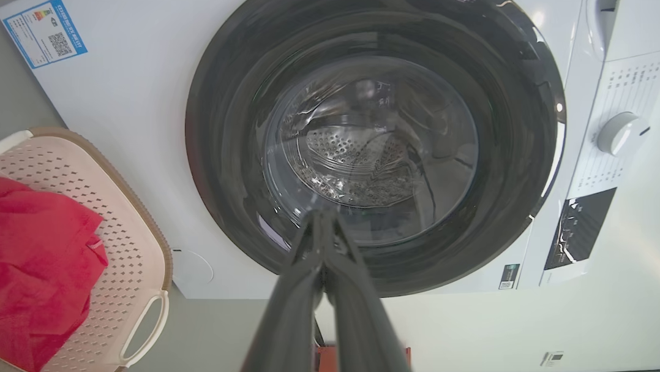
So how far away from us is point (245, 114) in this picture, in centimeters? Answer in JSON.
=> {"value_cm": 37.6}
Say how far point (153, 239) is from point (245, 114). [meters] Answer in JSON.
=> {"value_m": 0.271}
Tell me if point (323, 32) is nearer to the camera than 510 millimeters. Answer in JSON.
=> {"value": true}
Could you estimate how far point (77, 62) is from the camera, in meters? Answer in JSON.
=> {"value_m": 0.382}
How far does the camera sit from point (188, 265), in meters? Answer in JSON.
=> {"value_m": 0.617}
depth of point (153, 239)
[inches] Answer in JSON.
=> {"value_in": 18.8}
